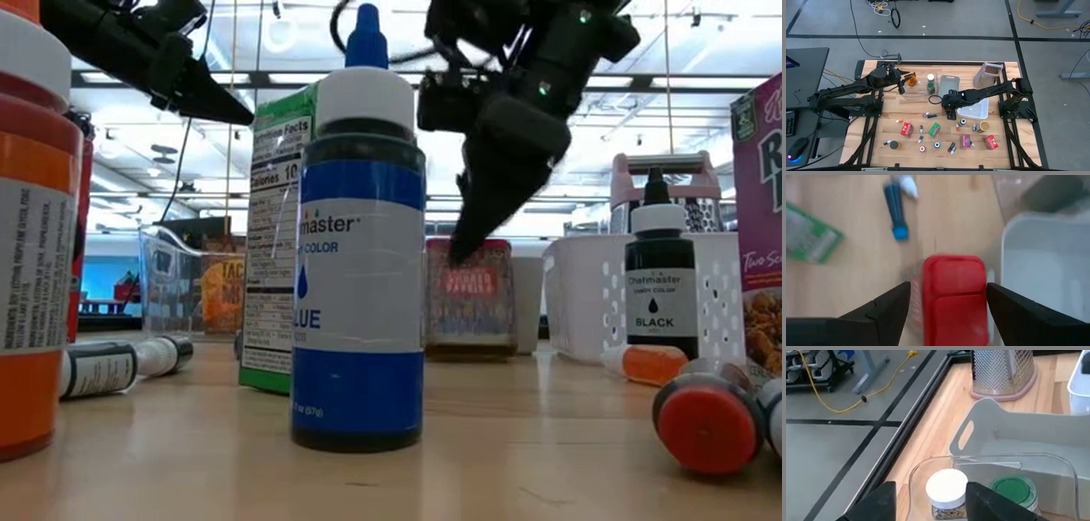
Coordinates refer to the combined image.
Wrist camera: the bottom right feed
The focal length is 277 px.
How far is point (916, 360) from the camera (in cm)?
305.5
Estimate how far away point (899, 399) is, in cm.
252.4
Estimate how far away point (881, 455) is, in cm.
51.5
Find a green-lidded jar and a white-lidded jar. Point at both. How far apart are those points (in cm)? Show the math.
Green-lidded jar: at (1012, 490), depth ≈ 28.3 cm
White-lidded jar: at (948, 506), depth ≈ 27.8 cm
Gap in the image plane ≈ 6.8 cm
Depth gap = 28.3 − 27.8 = 0.5 cm
Total distance = √(gap in the image plane² + depth gap²) = √(6.8² + 0.5²) = 6.8 cm
